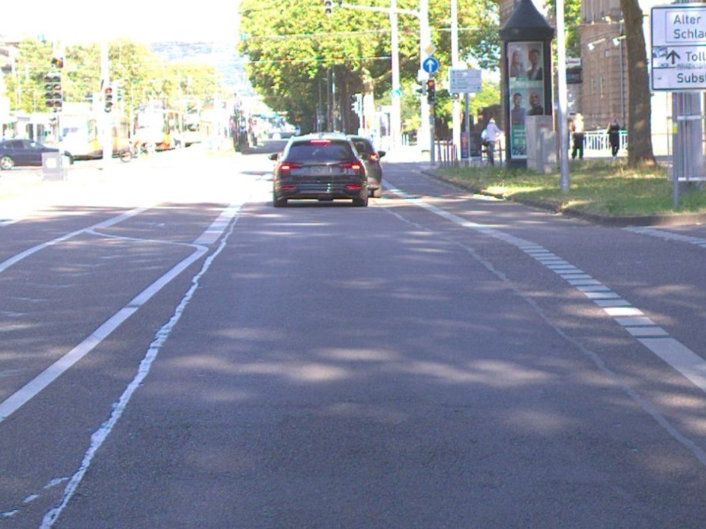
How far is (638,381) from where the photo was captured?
15274 millimetres

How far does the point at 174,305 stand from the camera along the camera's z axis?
20.7m

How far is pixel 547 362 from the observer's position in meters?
16.2

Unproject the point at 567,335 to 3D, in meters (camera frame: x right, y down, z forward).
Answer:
(1.48, 0.49, 17.98)

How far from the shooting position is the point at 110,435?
12713 mm

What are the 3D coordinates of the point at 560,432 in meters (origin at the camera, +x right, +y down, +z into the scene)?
(1.03, 0.83, 12.87)

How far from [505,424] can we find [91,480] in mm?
2731

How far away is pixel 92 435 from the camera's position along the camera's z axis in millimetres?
12727

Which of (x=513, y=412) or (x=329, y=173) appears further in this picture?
(x=329, y=173)

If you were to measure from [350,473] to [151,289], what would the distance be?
1099cm

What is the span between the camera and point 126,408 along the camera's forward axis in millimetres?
13954

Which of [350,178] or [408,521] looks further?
[350,178]

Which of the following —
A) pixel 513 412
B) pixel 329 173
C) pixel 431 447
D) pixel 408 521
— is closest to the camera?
pixel 408 521

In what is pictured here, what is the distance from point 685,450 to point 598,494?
1427mm

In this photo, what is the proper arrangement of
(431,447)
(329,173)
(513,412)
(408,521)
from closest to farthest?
(408,521)
(431,447)
(513,412)
(329,173)

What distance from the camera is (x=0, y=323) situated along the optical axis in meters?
19.2

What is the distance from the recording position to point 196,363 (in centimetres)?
1626

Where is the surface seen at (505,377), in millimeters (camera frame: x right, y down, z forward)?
(909, 669, 15557)

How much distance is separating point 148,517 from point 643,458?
2.86 metres

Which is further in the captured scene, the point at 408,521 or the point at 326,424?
the point at 326,424

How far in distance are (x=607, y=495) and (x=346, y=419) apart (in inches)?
109

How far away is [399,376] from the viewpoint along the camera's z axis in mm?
15532

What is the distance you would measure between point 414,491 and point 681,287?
11.1m
